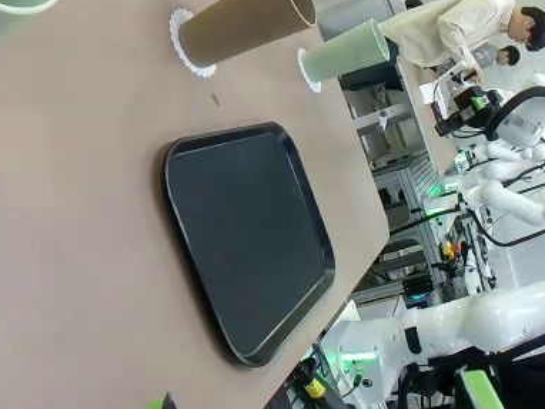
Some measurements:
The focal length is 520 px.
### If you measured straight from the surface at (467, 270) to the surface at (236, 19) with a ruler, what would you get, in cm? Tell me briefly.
Straight-line distance, the surface at (467, 270) to the surface at (236, 19): 227.1 centimetres.

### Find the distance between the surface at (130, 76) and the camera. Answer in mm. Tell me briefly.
The range from the camera to the surface at (130, 76) is 518 millimetres.

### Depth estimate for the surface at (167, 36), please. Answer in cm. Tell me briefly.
In this image, the depth of the surface at (167, 36) is roughly 60.0 centimetres.

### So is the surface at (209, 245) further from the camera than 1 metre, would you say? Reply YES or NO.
NO

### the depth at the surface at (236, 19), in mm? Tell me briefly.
The z-distance from the camera to the surface at (236, 19) is 586 millimetres.

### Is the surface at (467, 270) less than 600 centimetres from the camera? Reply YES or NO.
YES

